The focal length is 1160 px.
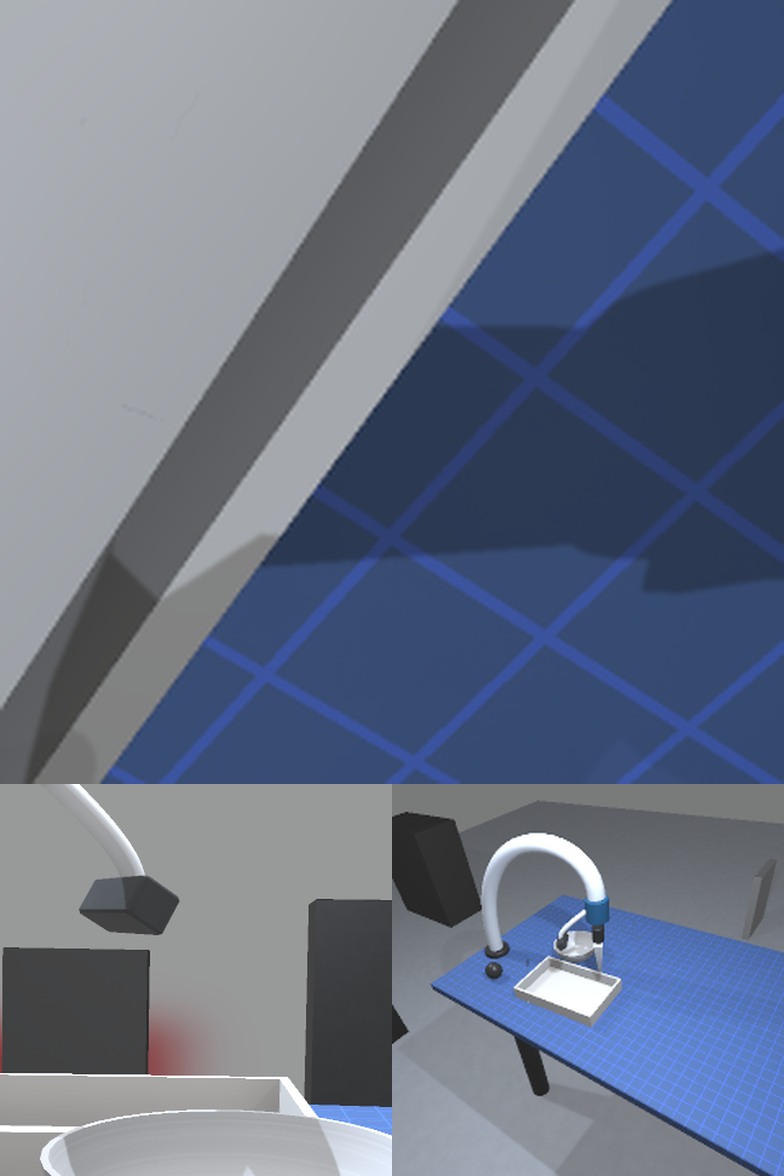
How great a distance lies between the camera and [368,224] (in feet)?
0.410

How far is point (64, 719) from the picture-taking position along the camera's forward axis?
0.131 metres

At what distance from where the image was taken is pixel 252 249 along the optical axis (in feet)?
0.481

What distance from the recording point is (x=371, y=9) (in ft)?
0.454
